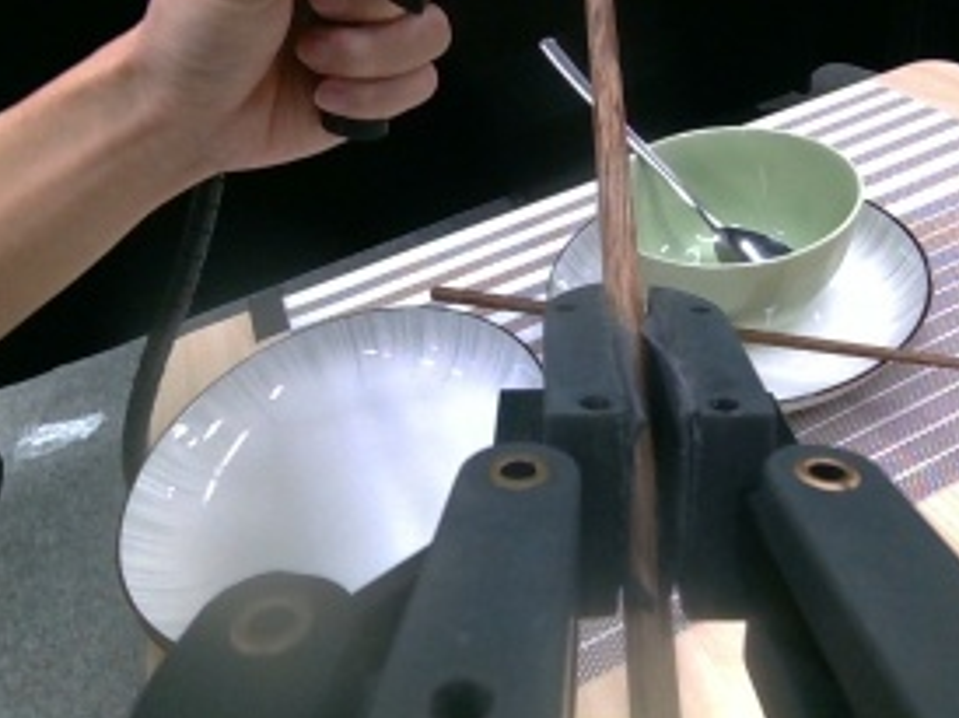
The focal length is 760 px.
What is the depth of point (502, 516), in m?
0.065
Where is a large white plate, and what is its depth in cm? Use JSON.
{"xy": [299, 471], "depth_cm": 33.8}
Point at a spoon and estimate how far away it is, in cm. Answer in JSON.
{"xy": [743, 243], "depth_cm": 37.6}
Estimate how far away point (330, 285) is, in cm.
47.8
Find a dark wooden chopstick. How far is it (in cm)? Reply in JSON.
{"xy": [442, 295], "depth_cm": 38.5}
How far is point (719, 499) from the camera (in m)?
0.078
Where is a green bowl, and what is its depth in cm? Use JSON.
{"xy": [778, 187], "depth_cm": 38.7}
